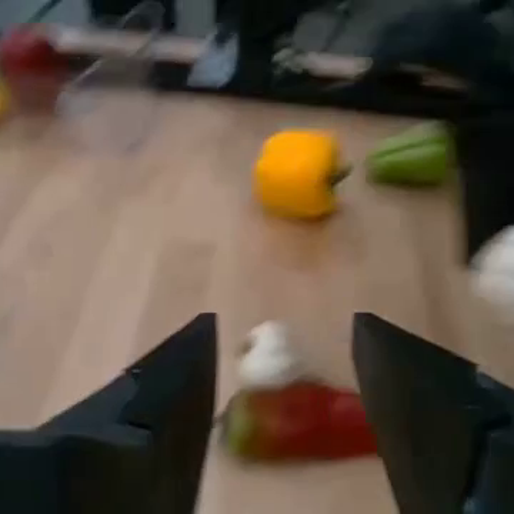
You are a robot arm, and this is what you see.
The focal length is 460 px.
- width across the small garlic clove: 3.9 centimeters
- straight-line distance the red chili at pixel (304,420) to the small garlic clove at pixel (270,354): 4.6 centimeters
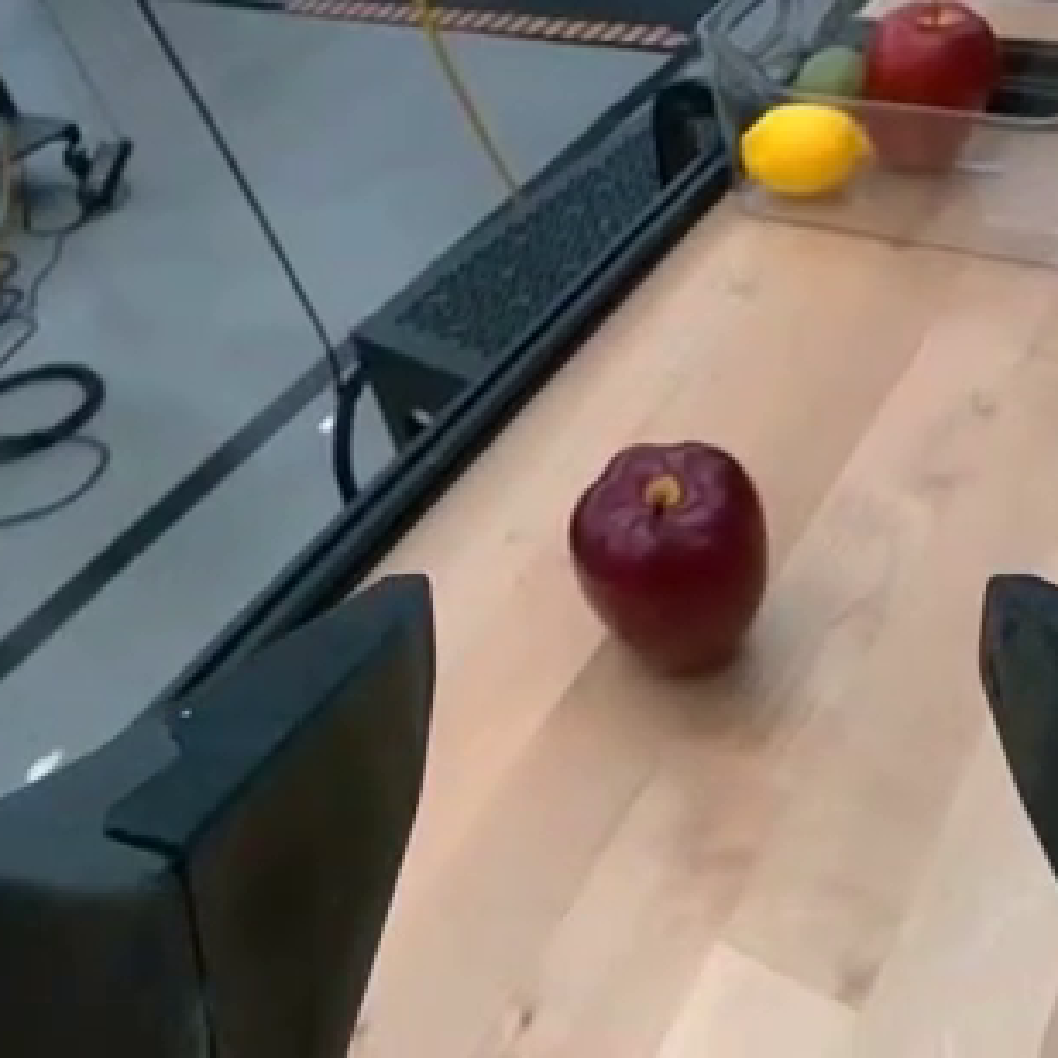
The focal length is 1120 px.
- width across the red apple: 6.8 centimeters
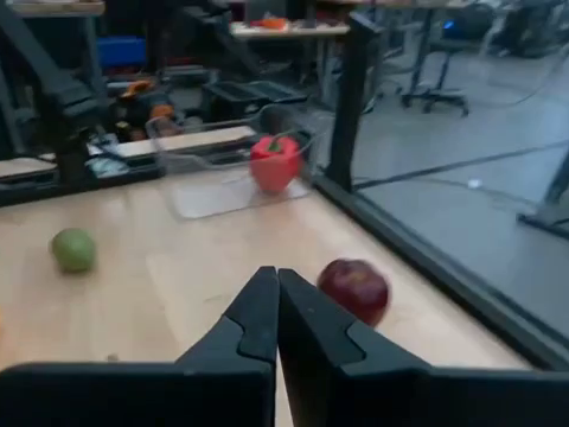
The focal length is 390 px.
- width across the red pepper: 7.7 centimeters
